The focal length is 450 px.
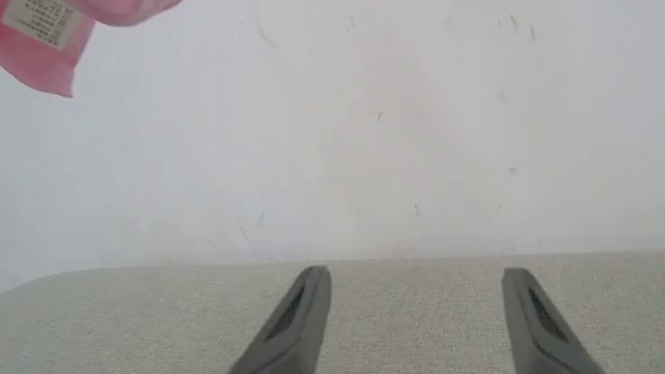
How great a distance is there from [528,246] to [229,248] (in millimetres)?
438

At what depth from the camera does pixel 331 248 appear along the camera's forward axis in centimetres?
65.0

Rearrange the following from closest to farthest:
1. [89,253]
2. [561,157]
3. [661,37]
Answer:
1. [661,37]
2. [561,157]
3. [89,253]

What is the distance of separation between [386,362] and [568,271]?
0.603ft

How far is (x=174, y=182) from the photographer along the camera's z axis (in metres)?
0.69

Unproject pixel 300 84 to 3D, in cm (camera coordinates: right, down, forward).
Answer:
(-3.6, -12.1, 56.3)

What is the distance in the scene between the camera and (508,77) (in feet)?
1.55

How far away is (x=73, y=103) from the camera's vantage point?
68.8cm

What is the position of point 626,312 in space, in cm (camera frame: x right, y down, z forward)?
(21.0, 9.0, 28.5)

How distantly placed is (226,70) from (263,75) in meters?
0.05

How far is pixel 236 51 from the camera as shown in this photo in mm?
574

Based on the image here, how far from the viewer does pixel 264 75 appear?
1.885 ft

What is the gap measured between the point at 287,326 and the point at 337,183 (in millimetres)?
514

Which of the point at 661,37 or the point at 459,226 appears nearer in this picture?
the point at 661,37

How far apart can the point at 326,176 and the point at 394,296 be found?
0.26 metres

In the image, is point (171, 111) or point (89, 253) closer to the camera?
point (171, 111)

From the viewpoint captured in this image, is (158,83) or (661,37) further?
(158,83)

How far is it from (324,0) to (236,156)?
23.7 cm

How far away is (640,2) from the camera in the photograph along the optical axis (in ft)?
1.31

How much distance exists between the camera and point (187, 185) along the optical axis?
688 mm

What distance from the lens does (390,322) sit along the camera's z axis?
13.29 inches

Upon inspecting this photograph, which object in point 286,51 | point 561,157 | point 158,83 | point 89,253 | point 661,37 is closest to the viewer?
point 661,37

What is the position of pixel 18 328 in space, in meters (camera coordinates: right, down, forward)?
(-0.307, 0.141, 0.487)
